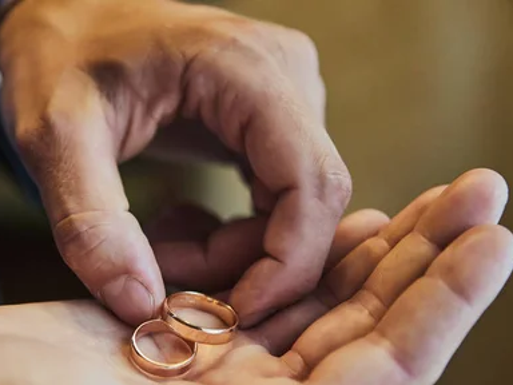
### What's the difference between how far the spot at pixel (183, 213) is and how far the pair of gold ring @ (183, 332) is from the camera?
0.069 meters

### For this image, determine the depth of the spot at pixel (457, 316).
0.272 meters

### How far from the spot at pixel (183, 213) is the pair of gold ring @ (183, 332)?
0.078 meters

### Tell me the distance from the camera to the spot at pixel (398, 272).
0.304 meters

